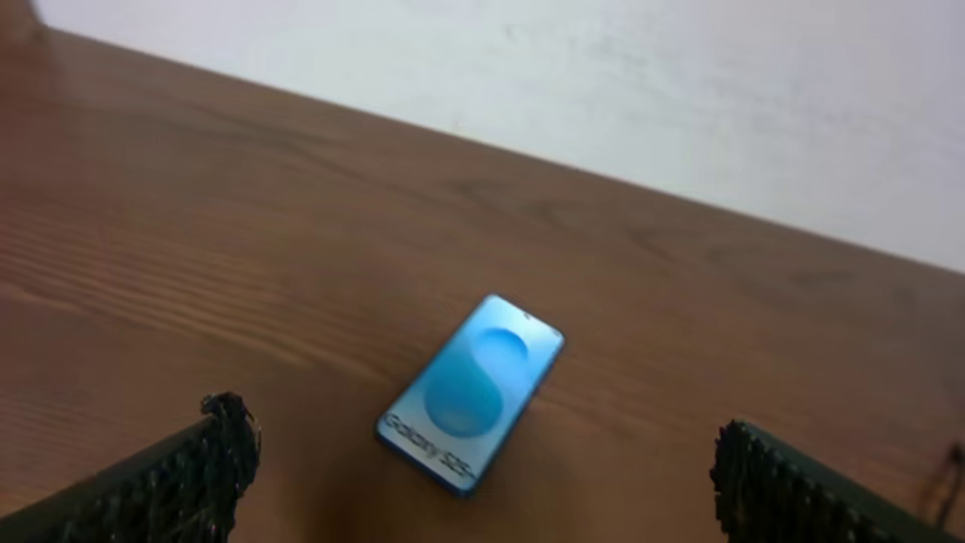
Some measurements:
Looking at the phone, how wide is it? Around 7.2cm, I'd say.
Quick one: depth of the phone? The depth is 32.4cm.
